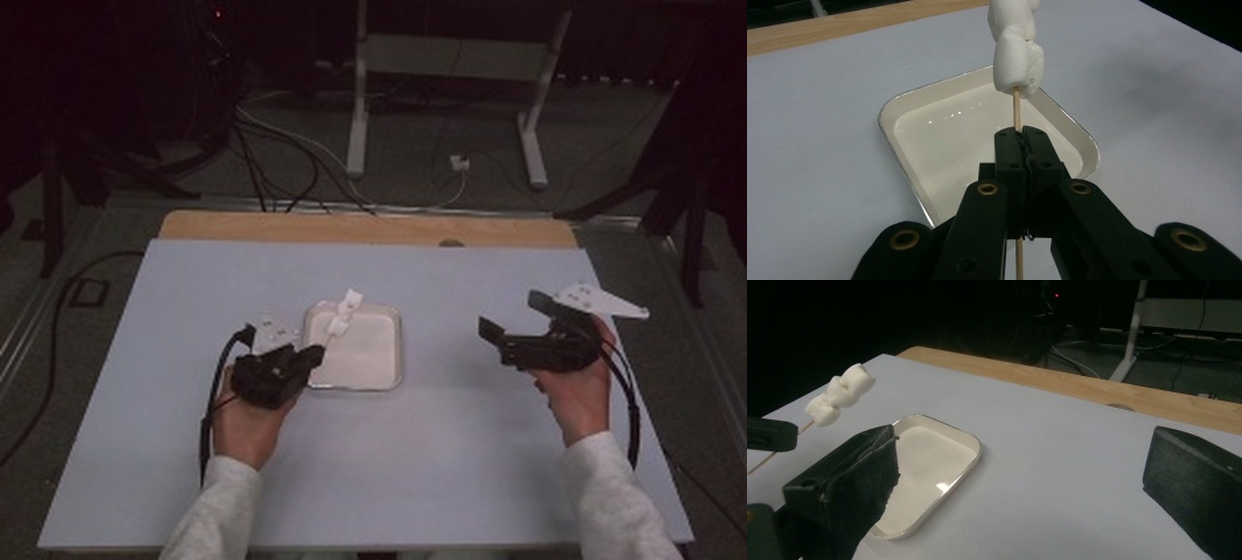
**What's the length of the vector from the white tray near (899,111) to the marshmallows near (1014,49) in cm?**
Around 17.0 centimeters.

**If you measured straight from pixel (1164,103) to pixel (1007,25) with a ruler, what would you get in cm?**
Around 28.2 centimeters.

**Depth reading at the white tray near (899,111) in cm?**
Around 22.8 centimeters.

**How far away does pixel (1045,21) sit from the point where this was shot in cm?**
Around 37.8 centimeters.

**What's the camera's distance to the marshmallows near (1014,49) in cm?**
Around 8.4 centimeters.

